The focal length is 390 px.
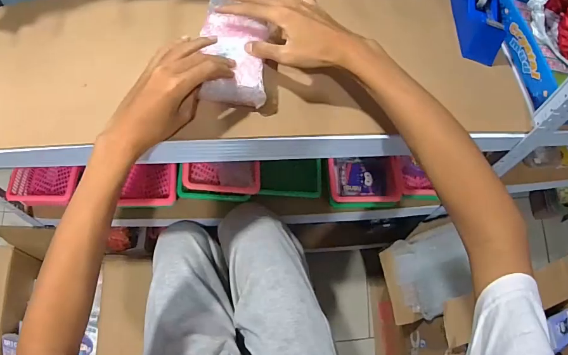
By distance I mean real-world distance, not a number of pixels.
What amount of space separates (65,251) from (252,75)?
0.273m

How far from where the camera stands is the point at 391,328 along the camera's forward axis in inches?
43.51

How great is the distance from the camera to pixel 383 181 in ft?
2.301

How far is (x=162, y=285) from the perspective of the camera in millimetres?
607

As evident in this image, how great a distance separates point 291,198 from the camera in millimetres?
704

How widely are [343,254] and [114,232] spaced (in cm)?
67.0

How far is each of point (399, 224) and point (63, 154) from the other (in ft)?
2.860

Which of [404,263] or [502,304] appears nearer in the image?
[502,304]

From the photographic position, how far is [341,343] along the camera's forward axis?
106.5 centimetres

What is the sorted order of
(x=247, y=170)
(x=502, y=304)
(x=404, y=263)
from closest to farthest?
(x=502, y=304) < (x=247, y=170) < (x=404, y=263)

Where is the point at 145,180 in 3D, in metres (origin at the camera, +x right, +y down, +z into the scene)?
(-0.264, 0.006, 0.713)

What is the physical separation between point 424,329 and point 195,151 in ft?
2.387

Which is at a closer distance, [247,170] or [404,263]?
[247,170]

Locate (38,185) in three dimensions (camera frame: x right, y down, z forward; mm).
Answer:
(-459, 18, 634)

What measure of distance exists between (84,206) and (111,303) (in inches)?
20.95

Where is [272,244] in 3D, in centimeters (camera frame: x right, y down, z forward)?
(-1.6, 10.4, 60.1)

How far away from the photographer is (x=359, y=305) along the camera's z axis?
113.0cm

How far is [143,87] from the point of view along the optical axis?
0.367 metres

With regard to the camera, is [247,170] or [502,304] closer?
[502,304]

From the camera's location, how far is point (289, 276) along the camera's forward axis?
1.897 ft

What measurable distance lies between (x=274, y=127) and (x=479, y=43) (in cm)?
34.0

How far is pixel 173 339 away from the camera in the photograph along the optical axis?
527mm

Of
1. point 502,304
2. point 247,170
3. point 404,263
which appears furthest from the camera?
point 404,263
